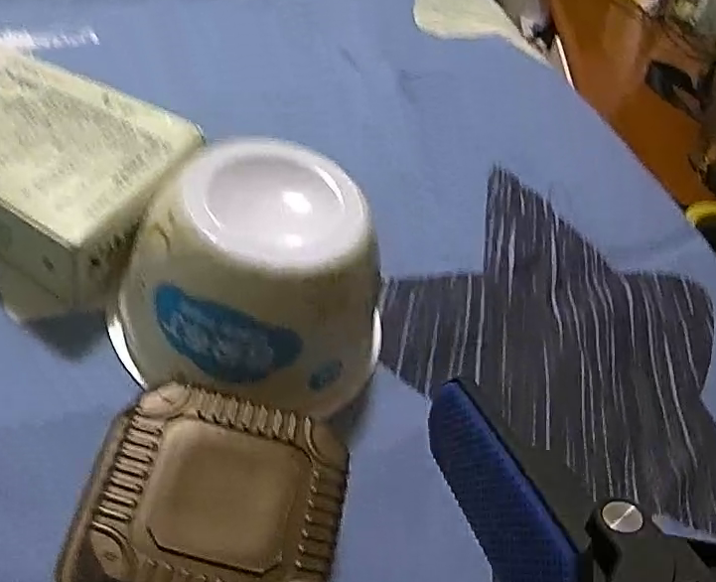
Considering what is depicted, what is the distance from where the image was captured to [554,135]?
1.178 ft

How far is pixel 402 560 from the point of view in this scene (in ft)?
0.553

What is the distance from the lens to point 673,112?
96.1 centimetres

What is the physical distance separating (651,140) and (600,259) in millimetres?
687

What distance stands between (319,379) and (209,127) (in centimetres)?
14.5

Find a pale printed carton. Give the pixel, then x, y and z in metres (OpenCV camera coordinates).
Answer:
[29, 155], at (-0.110, -0.045, 0.181)

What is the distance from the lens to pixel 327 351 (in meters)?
0.171

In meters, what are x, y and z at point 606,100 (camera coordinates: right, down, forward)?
(0.417, -0.283, 0.898)

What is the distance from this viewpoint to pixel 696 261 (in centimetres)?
32.3

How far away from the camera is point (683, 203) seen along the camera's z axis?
75.4cm

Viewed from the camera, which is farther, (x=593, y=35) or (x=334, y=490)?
(x=593, y=35)

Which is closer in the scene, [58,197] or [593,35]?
[58,197]

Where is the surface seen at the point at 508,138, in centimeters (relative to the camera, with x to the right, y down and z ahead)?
(8.9, -8.3, 33.7)

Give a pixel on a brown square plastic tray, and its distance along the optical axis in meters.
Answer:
[208, 527], 0.129 meters

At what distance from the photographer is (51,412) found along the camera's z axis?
16.1 centimetres

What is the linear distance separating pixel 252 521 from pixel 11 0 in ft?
1.078

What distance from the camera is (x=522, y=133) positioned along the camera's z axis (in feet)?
1.137

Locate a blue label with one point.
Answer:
(223,338)

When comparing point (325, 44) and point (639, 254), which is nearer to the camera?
point (639, 254)

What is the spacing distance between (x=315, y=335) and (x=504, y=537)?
0.290 feet
